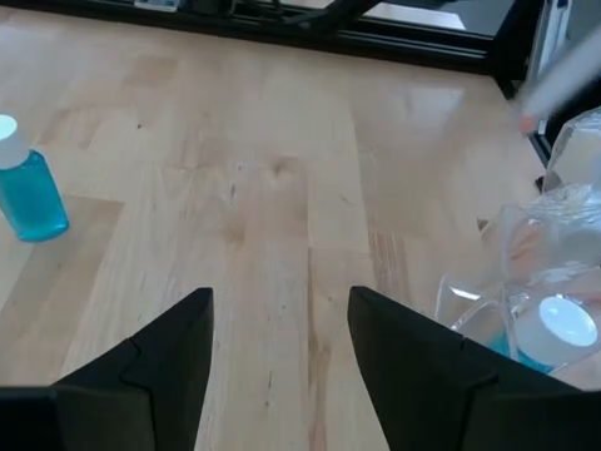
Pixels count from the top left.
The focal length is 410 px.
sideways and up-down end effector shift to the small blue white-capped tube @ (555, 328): 4.6 inches right, 1.5 inches down.
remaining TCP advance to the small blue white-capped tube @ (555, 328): 1.7 inches.
